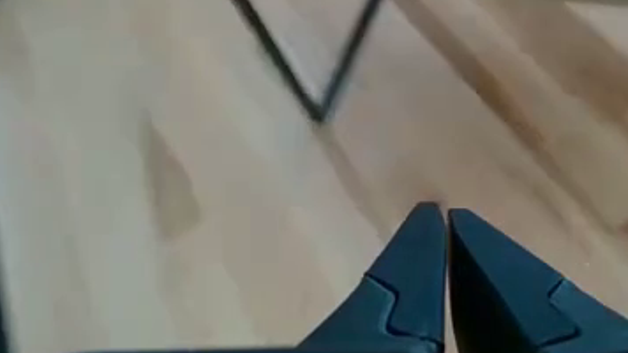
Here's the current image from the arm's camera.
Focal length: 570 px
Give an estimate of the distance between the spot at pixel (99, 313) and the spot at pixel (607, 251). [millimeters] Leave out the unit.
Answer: 292
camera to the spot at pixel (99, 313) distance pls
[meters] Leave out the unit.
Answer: 0.369
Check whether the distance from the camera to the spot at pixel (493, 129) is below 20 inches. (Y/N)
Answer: Y
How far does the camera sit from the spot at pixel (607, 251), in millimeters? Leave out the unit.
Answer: 277
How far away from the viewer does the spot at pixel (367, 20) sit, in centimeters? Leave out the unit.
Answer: 40.0
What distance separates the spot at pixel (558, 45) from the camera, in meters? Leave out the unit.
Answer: 0.339
